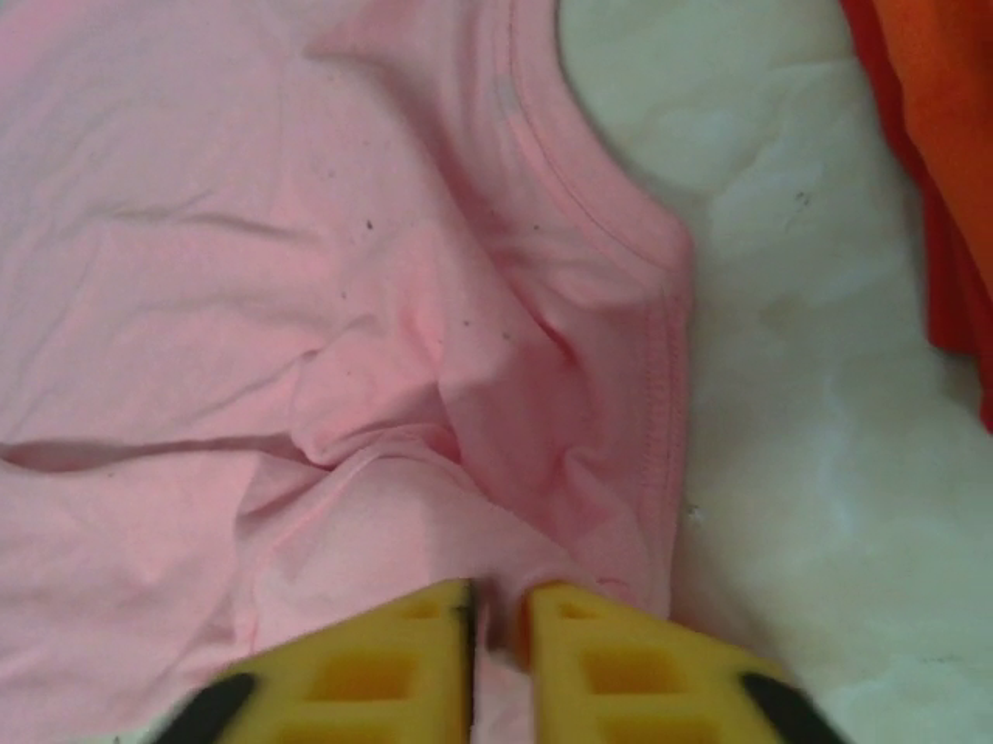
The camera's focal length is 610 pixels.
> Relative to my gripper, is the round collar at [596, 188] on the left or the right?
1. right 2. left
1
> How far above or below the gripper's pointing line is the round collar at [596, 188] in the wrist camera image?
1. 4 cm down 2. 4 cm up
2
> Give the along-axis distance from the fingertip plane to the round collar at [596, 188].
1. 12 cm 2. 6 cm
1
